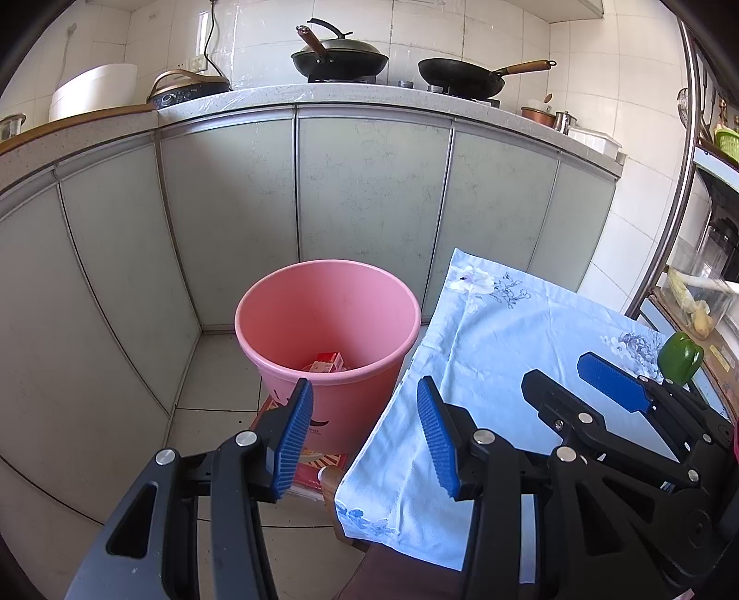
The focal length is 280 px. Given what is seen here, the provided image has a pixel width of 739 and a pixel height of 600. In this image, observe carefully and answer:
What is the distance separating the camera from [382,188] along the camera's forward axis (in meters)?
0.685

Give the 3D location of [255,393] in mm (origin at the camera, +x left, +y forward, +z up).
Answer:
(320, 744, -231)

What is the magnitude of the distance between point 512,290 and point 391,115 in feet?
1.642

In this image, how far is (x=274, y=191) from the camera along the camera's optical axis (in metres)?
0.647

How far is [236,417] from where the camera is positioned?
26.53 inches

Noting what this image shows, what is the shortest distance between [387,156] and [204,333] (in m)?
0.827

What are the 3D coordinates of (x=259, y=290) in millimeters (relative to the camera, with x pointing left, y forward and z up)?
(142, 354, 30)

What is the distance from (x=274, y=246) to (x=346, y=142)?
1.121ft

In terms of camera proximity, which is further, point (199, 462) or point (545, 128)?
point (545, 128)

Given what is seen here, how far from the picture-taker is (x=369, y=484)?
17.0 cm

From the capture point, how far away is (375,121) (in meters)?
0.570

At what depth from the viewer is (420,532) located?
140 millimetres

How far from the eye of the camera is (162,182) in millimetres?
553

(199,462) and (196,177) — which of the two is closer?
(199,462)

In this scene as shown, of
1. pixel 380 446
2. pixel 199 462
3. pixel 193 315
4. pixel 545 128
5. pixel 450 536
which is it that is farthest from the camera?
pixel 193 315

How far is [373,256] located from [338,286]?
15.93 inches

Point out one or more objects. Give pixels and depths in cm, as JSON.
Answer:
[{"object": "pink bucket", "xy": [327, 317], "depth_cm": 45.4}, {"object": "red carton", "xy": [329, 361], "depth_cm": 45.5}]

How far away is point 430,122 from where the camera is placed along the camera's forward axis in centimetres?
58.1
